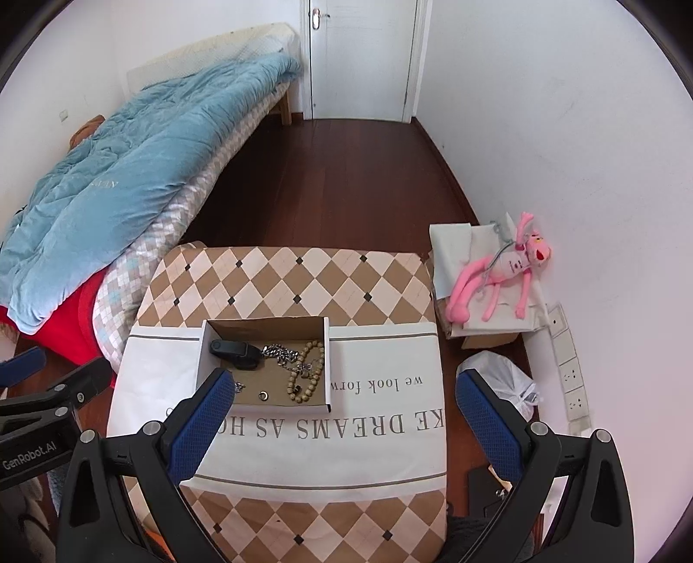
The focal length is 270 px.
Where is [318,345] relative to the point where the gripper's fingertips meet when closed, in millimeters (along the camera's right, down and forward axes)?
(-41, 41, 273)

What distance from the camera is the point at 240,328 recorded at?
0.369m

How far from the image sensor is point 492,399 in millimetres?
81

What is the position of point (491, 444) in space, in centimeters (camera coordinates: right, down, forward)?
(5.1, 5.2, 7.2)

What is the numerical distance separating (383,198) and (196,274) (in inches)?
42.77

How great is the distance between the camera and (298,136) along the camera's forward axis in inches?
69.22

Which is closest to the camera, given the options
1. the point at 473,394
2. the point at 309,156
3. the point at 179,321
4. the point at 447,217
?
the point at 473,394

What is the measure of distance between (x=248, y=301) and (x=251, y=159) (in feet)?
4.964

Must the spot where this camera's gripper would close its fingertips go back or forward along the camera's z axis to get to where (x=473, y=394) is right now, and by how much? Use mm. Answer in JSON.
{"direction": "back", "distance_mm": 39}

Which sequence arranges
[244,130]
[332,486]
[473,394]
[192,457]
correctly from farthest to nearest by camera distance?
1. [244,130]
2. [332,486]
3. [473,394]
4. [192,457]

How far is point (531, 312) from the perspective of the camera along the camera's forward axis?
719 mm

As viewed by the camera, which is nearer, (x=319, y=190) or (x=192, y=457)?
(x=192, y=457)

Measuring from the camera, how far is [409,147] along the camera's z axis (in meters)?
1.689

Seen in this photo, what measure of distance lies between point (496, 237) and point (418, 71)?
1728 mm

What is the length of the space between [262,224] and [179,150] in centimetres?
66.0

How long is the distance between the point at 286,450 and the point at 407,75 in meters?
2.427

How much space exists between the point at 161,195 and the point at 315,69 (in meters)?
1.866

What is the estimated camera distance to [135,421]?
1.024ft

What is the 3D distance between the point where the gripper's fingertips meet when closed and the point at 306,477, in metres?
0.278

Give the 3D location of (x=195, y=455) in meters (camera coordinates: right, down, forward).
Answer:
(-0.050, 0.054, 0.068)

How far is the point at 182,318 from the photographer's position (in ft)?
1.398

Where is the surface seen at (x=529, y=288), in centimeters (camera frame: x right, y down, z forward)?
(60.0, -2.1, 71.4)

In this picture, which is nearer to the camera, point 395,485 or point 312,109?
point 395,485

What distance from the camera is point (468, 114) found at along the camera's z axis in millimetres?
1044

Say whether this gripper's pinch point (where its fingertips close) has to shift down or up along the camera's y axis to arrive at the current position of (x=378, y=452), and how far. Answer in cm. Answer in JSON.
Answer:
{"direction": "down", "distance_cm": 18.3}

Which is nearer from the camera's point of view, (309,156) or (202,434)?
(202,434)

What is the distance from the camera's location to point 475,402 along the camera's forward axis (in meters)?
0.088
